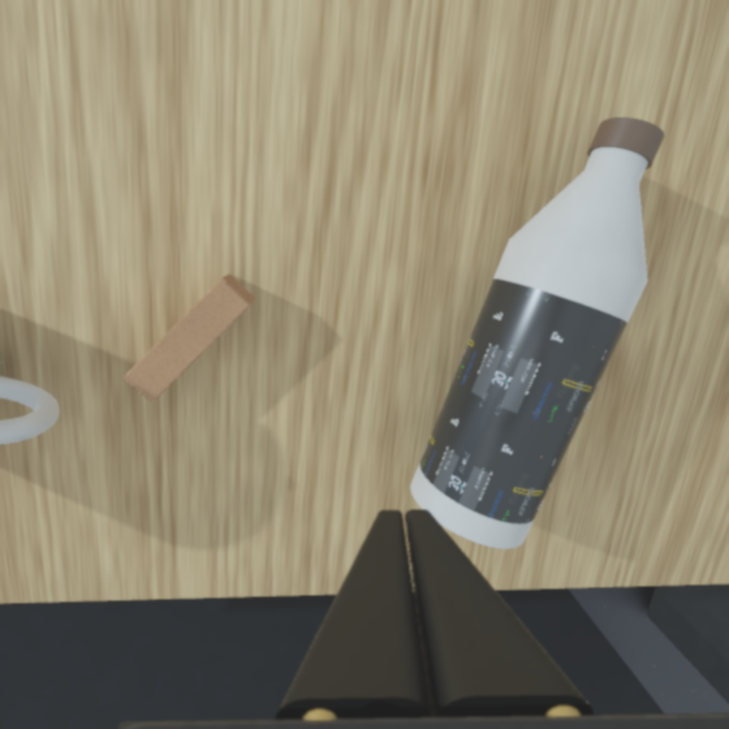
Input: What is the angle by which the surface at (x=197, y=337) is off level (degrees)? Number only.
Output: 0
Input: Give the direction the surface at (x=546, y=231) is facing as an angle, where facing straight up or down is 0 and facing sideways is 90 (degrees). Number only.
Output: 68
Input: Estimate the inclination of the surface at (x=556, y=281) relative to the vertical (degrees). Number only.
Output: 53
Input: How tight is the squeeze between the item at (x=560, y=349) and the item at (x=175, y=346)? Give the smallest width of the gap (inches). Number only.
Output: 5
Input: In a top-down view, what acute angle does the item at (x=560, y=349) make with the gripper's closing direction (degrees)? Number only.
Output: 70
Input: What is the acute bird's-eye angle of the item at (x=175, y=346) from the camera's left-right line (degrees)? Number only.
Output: 43
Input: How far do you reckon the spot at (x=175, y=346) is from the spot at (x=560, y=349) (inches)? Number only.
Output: 7
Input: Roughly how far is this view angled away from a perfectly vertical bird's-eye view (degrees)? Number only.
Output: 17
